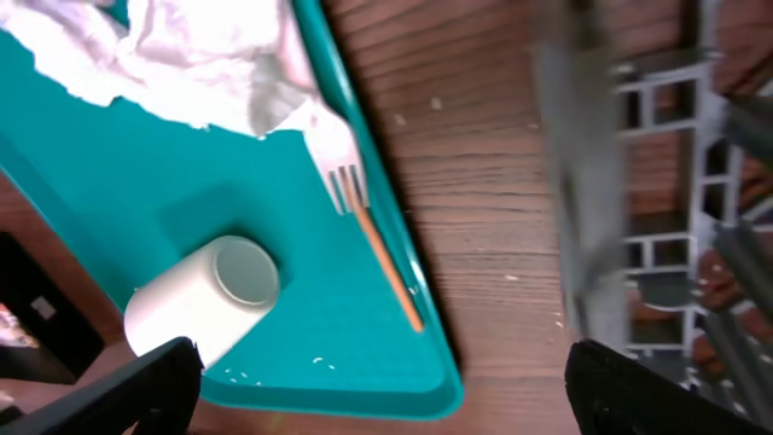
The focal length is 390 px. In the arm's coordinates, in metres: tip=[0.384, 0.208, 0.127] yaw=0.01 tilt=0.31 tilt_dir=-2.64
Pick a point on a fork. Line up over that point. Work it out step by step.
Fork: at (331, 143)
Where the gripper would land: (455, 150)
Gap right in the image ~ -0.062 m
Gap up in the image ~ 0.003 m
Image right, in the arm's axes = (cos(yaw), sin(yaw)) = (cos(0.01), sin(0.01)) = (1.000, 0.010)
Image up, in the arm's axes = (-sin(yaw), cos(yaw)) = (-0.010, 1.000)
Move = gap right * image right + gap up * image up = -0.062 * (1.000, 0.010) + 0.003 * (-0.010, 1.000) = (-0.062, 0.002) m
New position = tip + move = (0.384, 0.208) + (-0.062, 0.002) = (0.322, 0.210) m
Distance to move = sqrt((-0.062)**2 + 0.002**2) = 0.062 m
Lined up before the move (within 0.02 m)? 0.062 >= 0.02, so no
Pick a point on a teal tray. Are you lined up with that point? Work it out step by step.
Teal tray: at (140, 185)
Where the gripper would land: (455, 150)
Gap right in the image ~ -0.220 m
Gap up in the image ~ -0.053 m
Image right, in the arm's axes = (cos(yaw), sin(yaw)) = (cos(0.01), sin(0.01)) = (1.000, 0.010)
Image up, in the arm's axes = (-sin(yaw), cos(yaw)) = (-0.010, 1.000)
Move = gap right * image right + gap up * image up = -0.220 * (1.000, 0.010) + (-0.053) * (-0.010, 1.000) = (-0.219, -0.055) m
New position = tip + move = (0.384, 0.208) + (-0.219, -0.055) = (0.165, 0.153) m
Distance to move = sqrt((-0.219)**2 + (-0.055)**2) = 0.226 m
Lined up (within 0.02 m)? 0.226 >= 0.02, so no
